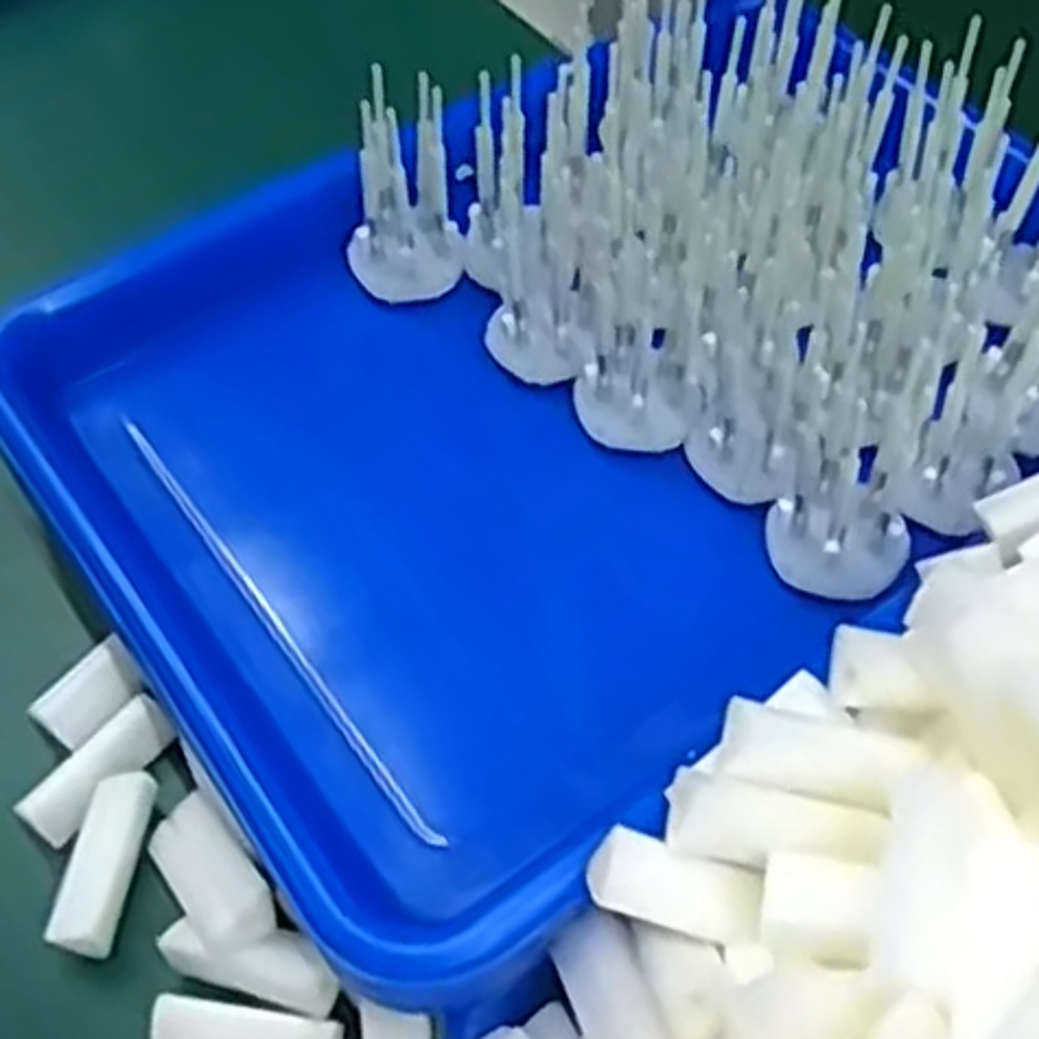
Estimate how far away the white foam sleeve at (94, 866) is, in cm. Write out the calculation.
Edges: (129, 772), (75, 954)
Actual span ≈ 5.0 cm
Span in pixels = √((129 − 75)² + (954 − 772)²) = 190 px
Focal length ≈ 1310 px
Distance from the camera = focal length × actual span / span in pixels = 1310 × 5.0 / 190 = 34.5 cm
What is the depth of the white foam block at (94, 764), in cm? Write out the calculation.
Edges: (33, 831), (161, 710)
Actual span ≈ 5.0 cm
Span in pixels = √((161 − 33)² + (831 − 710)²) = 176 px
Distance from the camera = focal length × actual span / span in pixels = 1310 × 5.0 / 176 = 37.2 cm
